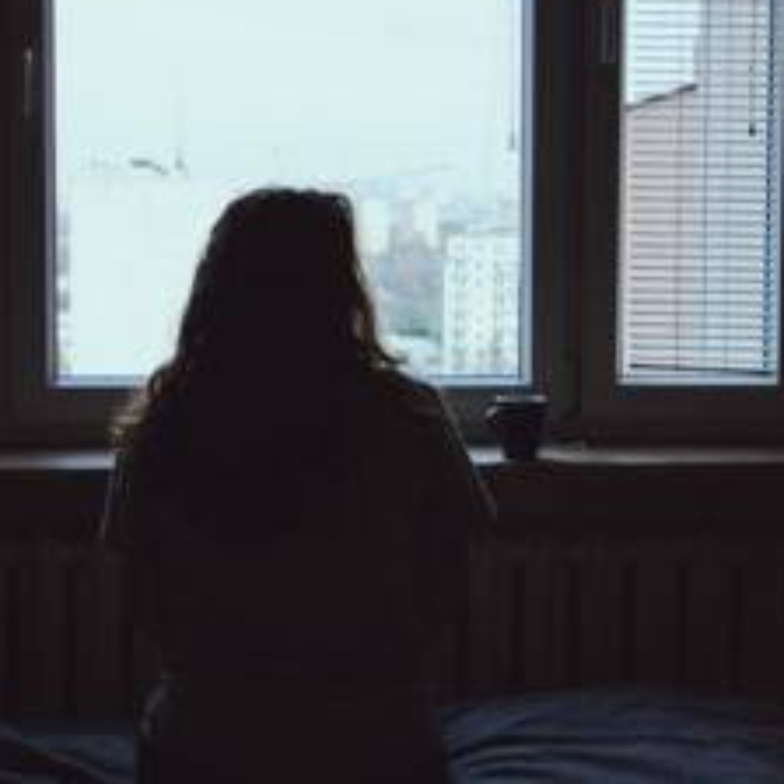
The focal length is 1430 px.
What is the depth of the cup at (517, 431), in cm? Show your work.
Opposite edges: (517, 394), (517, 461)
Physical span ≈ 11.0 cm
Span in pixels = 461 - 394 = 67 px
Depth = focal length * physical span / span in pixels = 1430 * 11.0 / 67 = 234.8 cm
